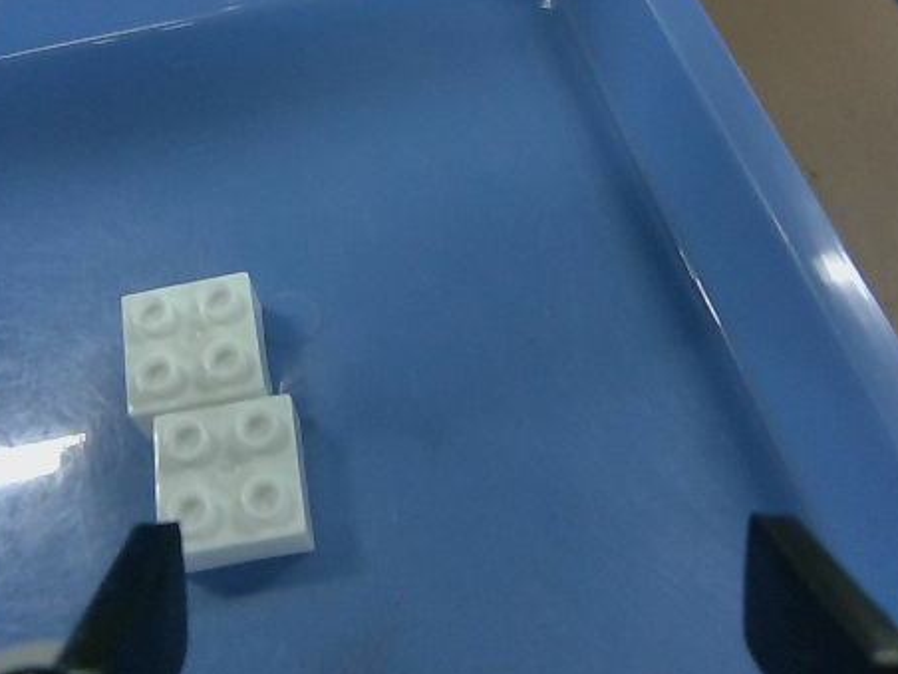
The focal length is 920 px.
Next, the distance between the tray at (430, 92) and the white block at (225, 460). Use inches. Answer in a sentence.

A string stretched from the tray at (430, 92) to the white block at (225, 460) would measure 5.1 inches.

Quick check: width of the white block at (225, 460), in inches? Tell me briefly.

The width of the white block at (225, 460) is 1.3 inches.

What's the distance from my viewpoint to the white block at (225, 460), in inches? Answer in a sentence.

The white block at (225, 460) is at a depth of 8.1 inches.

